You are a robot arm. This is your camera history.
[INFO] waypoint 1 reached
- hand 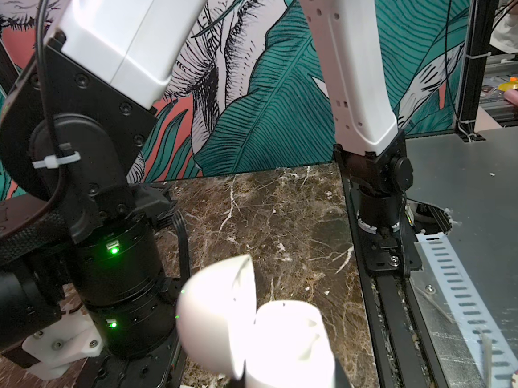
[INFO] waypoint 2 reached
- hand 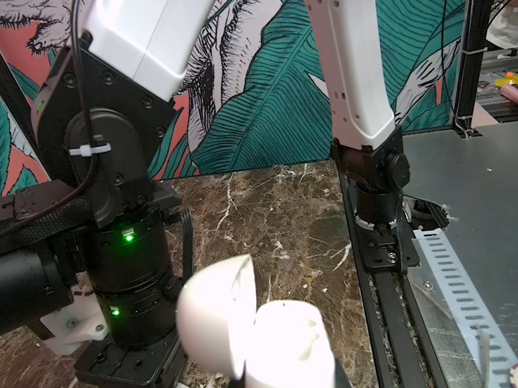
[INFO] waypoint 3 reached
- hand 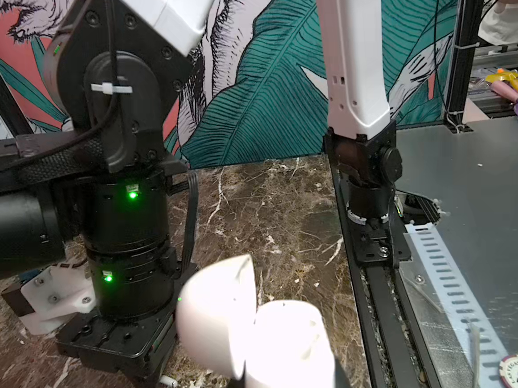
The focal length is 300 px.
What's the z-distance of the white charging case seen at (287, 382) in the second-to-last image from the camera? Around 6.2 cm.
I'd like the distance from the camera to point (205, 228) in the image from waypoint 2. Looks like 54.4 cm.
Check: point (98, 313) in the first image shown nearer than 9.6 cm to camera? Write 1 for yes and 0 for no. 0
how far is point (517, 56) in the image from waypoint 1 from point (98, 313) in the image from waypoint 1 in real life They're about 131.2 cm apart.
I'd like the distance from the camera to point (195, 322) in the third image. Point (195, 322) in the third image sits about 7.8 cm away.
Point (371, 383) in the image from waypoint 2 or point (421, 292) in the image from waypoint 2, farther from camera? Point (421, 292) in the image from waypoint 2 is farther.
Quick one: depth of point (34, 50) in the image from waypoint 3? It's about 70.4 cm away.
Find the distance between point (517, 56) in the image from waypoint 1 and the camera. 93.2 cm or so.
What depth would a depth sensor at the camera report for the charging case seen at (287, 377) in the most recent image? Maybe 6.4 cm.
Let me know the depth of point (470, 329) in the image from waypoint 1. Maybe 29.5 cm.
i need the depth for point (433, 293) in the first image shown It's 33.7 cm away.
